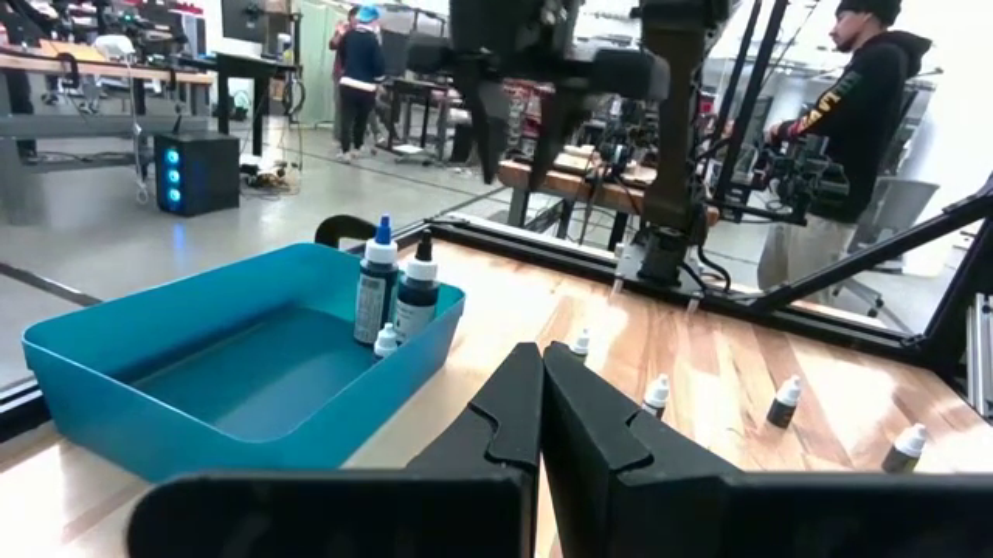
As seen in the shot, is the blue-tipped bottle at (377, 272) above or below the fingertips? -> above
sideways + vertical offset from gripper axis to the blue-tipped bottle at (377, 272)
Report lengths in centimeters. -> left by 11.9 centimeters and down by 8.6 centimeters
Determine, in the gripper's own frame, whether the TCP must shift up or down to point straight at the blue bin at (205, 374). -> down
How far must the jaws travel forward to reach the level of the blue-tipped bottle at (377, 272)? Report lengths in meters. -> 0.321 meters
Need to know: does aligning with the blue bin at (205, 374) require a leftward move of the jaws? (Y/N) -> Y
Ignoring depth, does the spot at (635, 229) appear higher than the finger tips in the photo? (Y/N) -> Y
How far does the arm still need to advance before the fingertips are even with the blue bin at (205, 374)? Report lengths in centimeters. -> 23.9 centimeters
